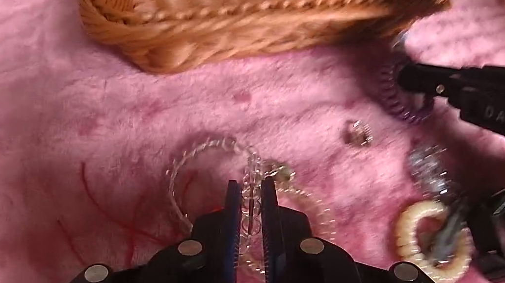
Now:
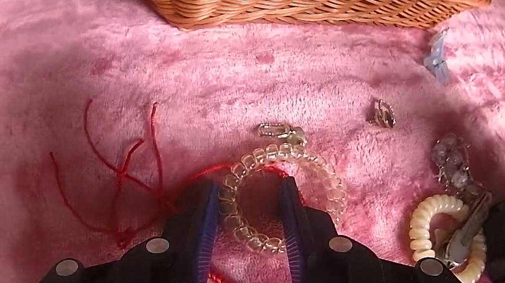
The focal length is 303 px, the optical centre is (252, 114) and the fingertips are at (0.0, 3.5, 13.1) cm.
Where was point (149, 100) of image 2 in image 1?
[141, 155]
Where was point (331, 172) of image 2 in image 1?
[319, 199]
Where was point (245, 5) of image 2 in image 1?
[218, 48]
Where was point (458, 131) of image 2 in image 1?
[430, 137]
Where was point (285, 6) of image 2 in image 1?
[255, 41]
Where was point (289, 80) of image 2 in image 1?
[268, 115]
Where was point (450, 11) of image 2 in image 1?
[412, 20]
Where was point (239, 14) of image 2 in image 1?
[212, 56]
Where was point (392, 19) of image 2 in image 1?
[357, 36]
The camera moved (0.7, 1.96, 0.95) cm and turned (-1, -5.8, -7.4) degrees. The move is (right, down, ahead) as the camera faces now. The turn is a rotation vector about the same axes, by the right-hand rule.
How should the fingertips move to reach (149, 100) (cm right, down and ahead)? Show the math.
In image 1: (141, 155)
Lens distortion: too large to triangulate
Estimated depth ~ 14.7 cm
Right of the camera ~ -5.2 cm
Down from the camera ~ -0.7 cm
From the fingertips = (right, down, depth) - fingertips = (-5.2, -0.7, 14.7) - (0.0, 3.5, 13.1) = (-5.2, -4.2, 1.6) cm
Between the fingers? no
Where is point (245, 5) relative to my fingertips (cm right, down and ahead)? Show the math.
In image 1: (218, 48)
Lens distortion: too large to triangulate
Estimated depth ~ 16.9 cm
Right of the camera ~ -0.4 cm
Down from the camera ~ -6.4 cm
From the fingertips = (right, down, depth) - fingertips = (-0.4, -6.4, 16.9) - (0.0, 3.5, 13.1) = (-0.4, -9.9, 3.8) cm
Between the fingers? no
